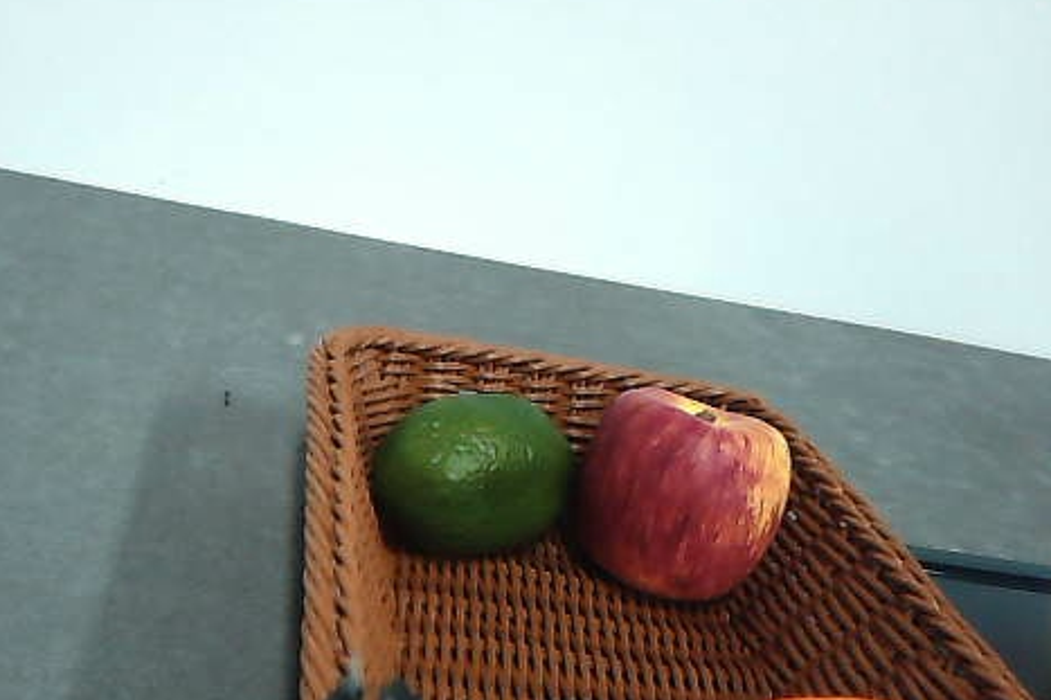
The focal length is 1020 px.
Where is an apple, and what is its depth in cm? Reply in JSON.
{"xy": [683, 491], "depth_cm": 34.0}
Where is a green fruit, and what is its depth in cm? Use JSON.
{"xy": [473, 469], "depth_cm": 34.4}
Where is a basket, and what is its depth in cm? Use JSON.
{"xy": [838, 615], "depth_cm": 33.6}
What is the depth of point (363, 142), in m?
0.692
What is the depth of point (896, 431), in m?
0.605
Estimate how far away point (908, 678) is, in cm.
30.3
